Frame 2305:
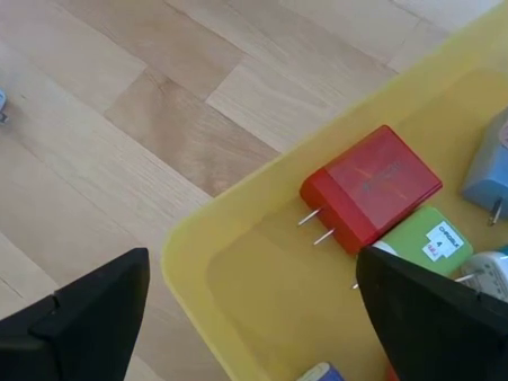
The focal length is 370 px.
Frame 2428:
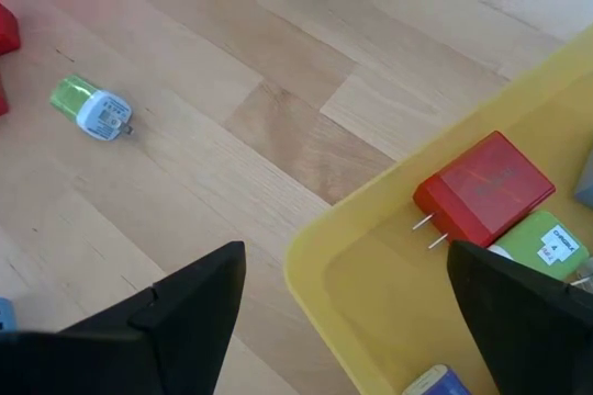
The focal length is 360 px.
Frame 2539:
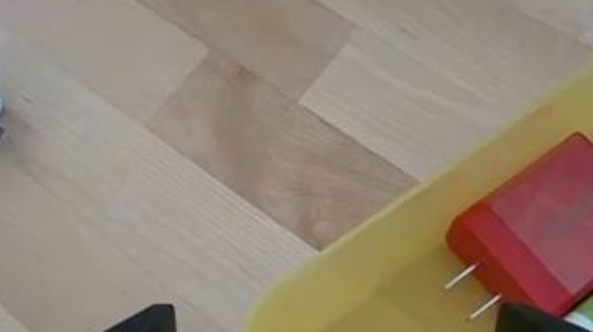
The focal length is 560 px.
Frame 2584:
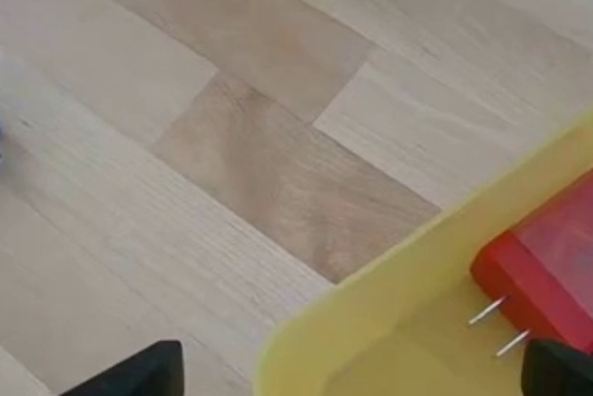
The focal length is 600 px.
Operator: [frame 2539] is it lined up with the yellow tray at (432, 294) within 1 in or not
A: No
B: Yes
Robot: A: No
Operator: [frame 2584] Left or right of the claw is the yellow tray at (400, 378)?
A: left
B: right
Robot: B: right
